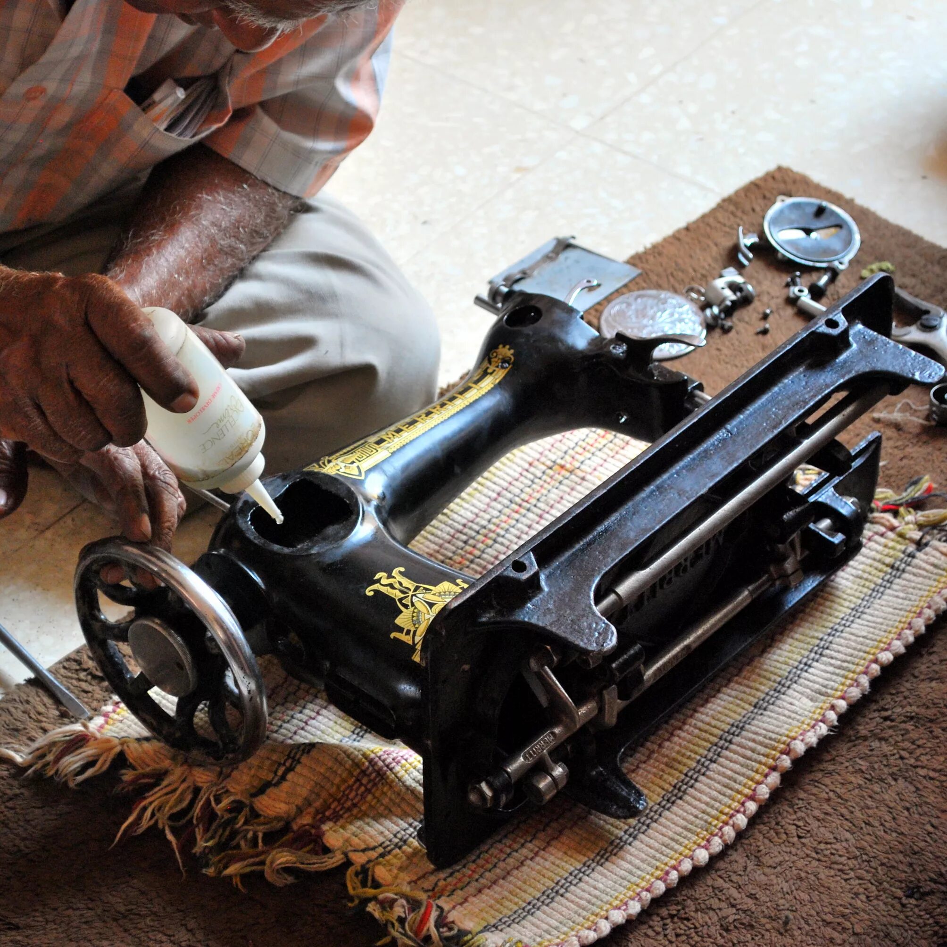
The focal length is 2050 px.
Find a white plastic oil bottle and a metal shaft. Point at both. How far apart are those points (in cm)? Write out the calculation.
White plastic oil bottle: at (210, 422), depth ≈ 98.0 cm
Metal shaft: at (736, 503), depth ≈ 100.7 cm
Gap across the image ≈ 26.1 cm
Depth gap = 100.7 - 98.0 = 2.7 cm
Distance = √(gap across the image² + depth gap²) = √(26.1² + 2.7²) = 26.2 cm
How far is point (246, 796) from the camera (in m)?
1.103
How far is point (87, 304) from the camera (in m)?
0.971
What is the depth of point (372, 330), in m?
1.287
